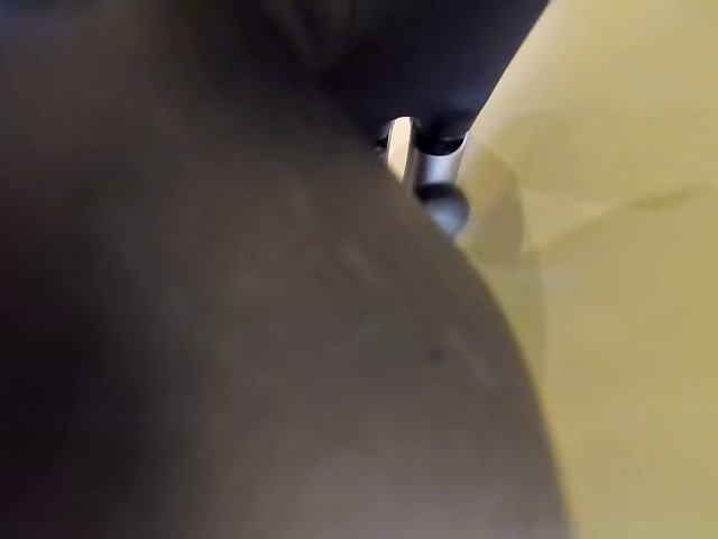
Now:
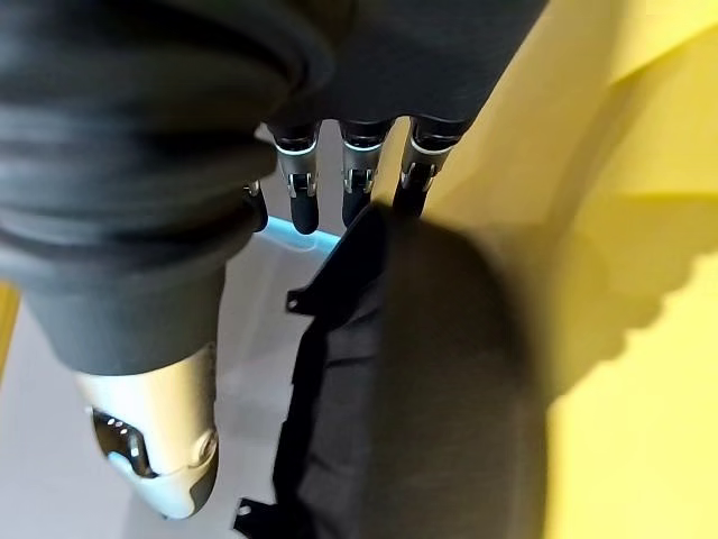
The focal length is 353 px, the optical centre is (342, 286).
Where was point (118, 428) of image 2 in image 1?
moved
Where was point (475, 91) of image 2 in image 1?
on the gripper
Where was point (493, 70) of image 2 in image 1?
on the gripper
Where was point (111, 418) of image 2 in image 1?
moved
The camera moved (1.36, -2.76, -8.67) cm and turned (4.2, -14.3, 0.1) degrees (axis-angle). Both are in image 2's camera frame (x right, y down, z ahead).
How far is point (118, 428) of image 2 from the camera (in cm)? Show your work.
Match in image 1: it moved, so can't triangulate
Estimated depth ≈ 7.7 cm
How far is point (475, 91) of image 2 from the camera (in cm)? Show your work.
Match in image 1: it moves with the camera, so can't triangulate
Estimated depth ≈ 7.7 cm
